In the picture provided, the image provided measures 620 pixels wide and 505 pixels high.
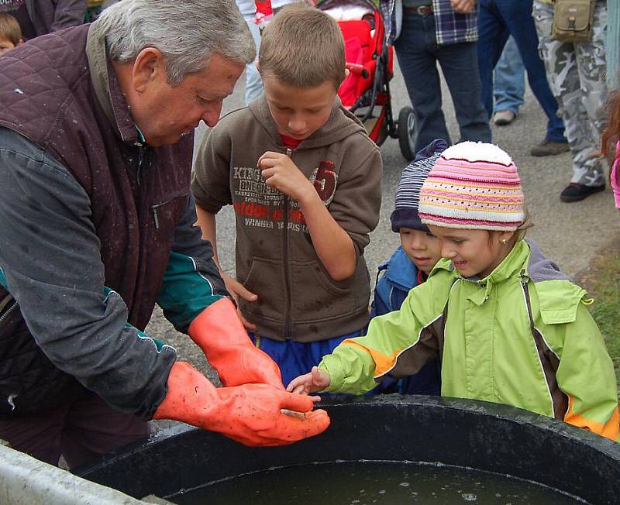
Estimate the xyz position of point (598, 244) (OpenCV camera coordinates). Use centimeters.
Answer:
(143, -4, 427)

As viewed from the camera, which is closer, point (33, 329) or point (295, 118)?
point (33, 329)

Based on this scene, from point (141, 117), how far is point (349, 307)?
1.06 m

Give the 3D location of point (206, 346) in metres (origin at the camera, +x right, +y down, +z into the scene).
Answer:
(-0.26, 0.23, 2.13)

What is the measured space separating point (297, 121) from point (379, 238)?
2.40m

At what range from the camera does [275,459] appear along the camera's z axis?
2094 millimetres

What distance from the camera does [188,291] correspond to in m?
2.20

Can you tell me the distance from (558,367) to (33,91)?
52.1 inches

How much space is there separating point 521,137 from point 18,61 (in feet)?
15.4

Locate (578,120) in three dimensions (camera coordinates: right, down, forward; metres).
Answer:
(1.40, -0.69, 4.49)

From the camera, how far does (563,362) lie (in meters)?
2.01

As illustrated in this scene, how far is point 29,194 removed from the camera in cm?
160

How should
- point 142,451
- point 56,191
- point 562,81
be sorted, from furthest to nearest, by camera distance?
point 562,81 → point 142,451 → point 56,191

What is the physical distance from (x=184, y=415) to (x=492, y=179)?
0.95 metres

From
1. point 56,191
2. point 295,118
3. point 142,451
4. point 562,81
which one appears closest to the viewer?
point 56,191

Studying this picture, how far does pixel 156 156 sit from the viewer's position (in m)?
1.91

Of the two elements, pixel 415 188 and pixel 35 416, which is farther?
pixel 415 188

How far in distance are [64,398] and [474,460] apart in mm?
971

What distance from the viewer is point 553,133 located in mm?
5605

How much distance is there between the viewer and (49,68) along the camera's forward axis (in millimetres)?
1712

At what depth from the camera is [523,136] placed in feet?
19.5

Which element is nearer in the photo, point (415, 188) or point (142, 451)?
point (142, 451)

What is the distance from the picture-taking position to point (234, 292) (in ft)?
8.76
